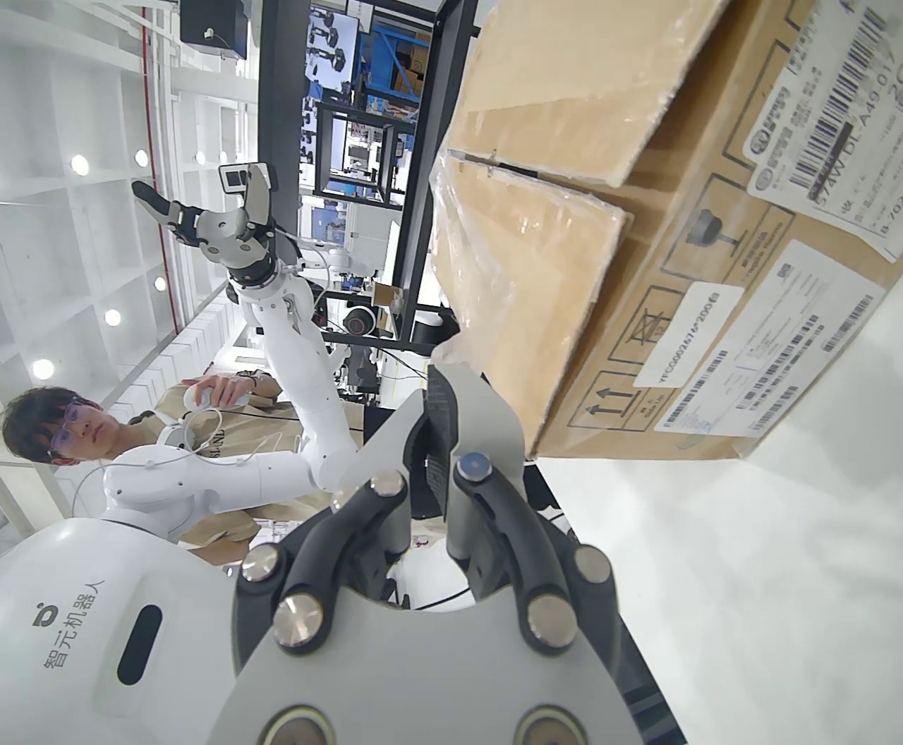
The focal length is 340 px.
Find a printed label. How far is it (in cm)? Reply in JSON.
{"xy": [707, 306], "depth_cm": 13.2}
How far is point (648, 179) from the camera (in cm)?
11.3
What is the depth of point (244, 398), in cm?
87.5
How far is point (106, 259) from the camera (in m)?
4.338
